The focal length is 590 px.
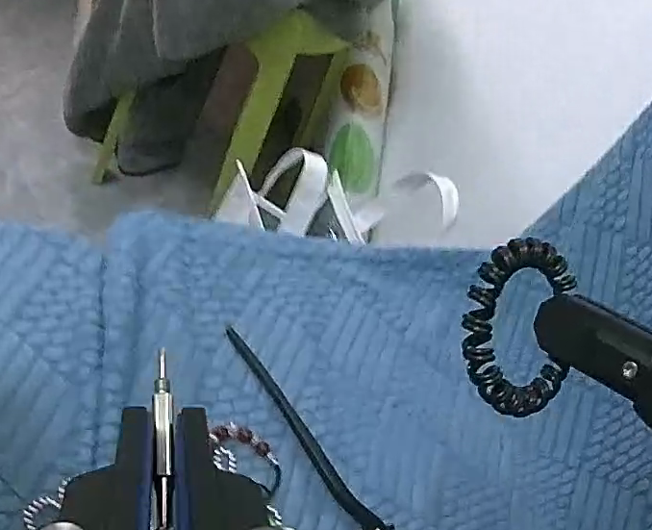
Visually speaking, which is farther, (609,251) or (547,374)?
(609,251)

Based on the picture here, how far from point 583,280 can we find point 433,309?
132 millimetres

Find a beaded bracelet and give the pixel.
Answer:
[247,438]

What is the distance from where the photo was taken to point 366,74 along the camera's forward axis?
0.894 meters

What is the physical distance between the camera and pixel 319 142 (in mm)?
963

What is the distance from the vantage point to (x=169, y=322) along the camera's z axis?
34.0 centimetres

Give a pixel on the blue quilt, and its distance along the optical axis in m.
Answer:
(505, 505), 0.385 m

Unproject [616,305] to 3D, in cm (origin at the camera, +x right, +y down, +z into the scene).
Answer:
(23.9, 3.0, 43.7)

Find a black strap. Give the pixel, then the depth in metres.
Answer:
[298,433], 0.334 metres

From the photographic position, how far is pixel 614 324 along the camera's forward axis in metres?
0.163

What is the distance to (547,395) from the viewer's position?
0.177 meters

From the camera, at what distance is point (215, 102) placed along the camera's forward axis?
108.2 cm

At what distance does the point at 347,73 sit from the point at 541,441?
643mm

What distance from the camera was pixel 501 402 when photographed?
0.165 metres

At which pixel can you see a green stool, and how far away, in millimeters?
[264,72], 730 millimeters

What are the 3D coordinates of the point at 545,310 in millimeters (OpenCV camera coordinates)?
(73, 14, 184)

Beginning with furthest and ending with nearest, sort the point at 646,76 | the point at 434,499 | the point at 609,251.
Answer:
the point at 646,76 > the point at 609,251 > the point at 434,499

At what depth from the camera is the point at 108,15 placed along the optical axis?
2.549 ft

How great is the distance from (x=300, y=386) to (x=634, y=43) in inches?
19.20

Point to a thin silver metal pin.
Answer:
[161, 399]

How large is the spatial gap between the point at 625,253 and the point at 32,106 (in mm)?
1040

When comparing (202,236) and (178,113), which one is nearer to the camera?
(202,236)
